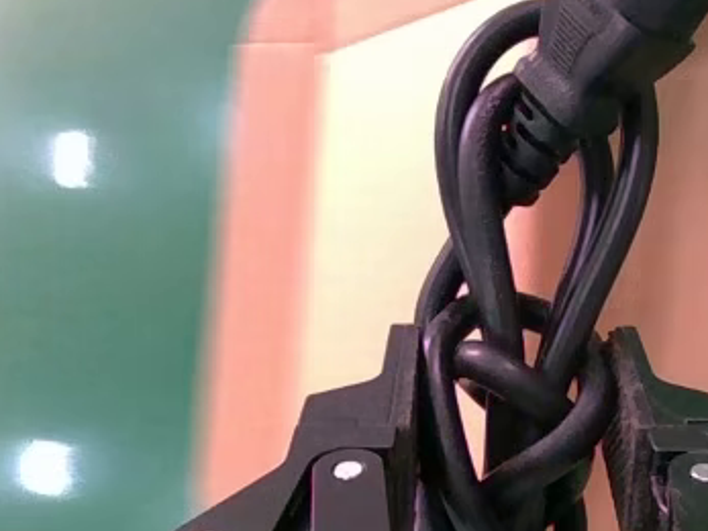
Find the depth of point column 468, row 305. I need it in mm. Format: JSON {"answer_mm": 159}
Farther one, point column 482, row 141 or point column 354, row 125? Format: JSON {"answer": "point column 354, row 125"}
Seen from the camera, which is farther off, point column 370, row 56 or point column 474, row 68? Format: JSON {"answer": "point column 370, row 56"}
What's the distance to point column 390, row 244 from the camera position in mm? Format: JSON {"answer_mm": 390}
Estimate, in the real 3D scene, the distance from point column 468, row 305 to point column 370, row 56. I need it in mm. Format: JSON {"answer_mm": 275}
